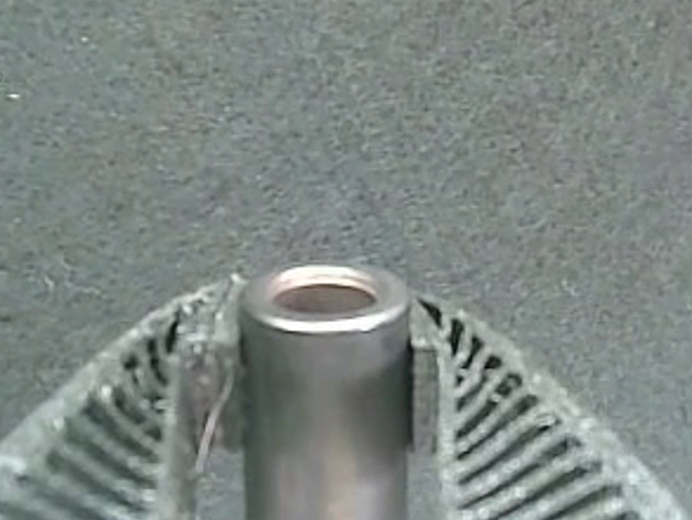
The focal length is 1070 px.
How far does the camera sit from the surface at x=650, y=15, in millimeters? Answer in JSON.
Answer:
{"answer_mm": 223}
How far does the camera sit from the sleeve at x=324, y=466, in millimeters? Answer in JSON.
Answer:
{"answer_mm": 124}
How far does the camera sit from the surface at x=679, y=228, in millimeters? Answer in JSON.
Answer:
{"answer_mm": 219}
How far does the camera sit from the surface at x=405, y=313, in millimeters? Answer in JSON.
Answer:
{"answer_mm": 124}
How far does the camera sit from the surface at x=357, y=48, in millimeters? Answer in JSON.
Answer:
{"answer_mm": 196}
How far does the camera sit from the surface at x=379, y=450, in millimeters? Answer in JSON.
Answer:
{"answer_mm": 125}
